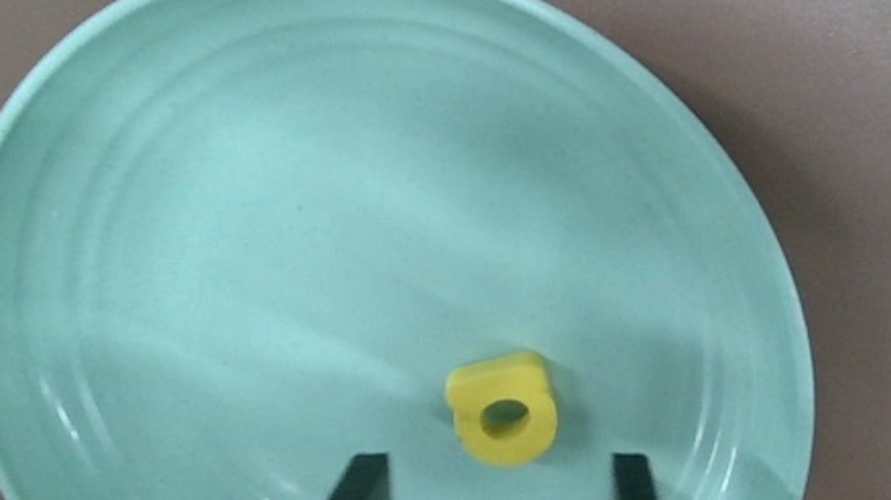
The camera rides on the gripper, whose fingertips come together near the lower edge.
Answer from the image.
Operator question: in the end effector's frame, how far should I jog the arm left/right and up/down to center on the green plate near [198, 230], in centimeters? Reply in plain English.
In the end effector's frame, pointing the fingers straight at the green plate near [198, 230] calls for a shift of 7.4 centimeters to the left and 5.2 centimeters up.
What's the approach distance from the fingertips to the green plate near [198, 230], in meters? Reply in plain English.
Along where the gripper points, the separation between its tips and the green plate near [198, 230] is 0.030 meters.
